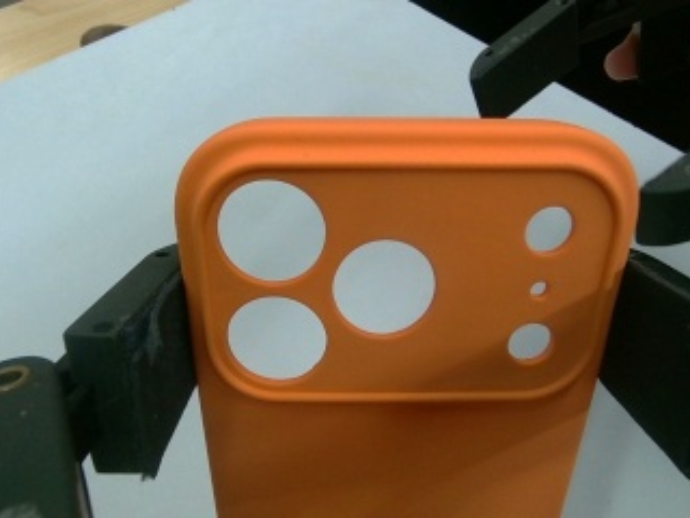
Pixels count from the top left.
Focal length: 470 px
The distance between the camera and the spot at pixel (522,70) comes out to 6.1in.
The spot at pixel (208,361) appears at a camera distance of 3.2in.
Going straight from the spot at pixel (566,452) to the spot at pixel (188,89) covers 13.3in.
